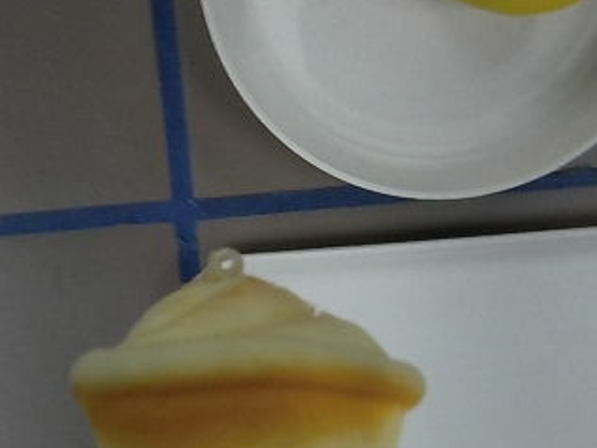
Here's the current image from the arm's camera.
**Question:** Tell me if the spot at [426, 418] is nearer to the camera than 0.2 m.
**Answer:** no

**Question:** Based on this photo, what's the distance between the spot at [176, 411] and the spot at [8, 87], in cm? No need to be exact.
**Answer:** It comes to 28 cm.

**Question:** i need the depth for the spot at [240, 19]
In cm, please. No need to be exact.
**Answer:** Around 37 cm.

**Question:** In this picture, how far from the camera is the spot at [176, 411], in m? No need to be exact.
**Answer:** About 0.14 m.

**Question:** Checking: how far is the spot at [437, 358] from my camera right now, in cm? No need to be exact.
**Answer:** Close to 42 cm.

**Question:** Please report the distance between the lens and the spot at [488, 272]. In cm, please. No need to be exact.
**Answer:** 42 cm.

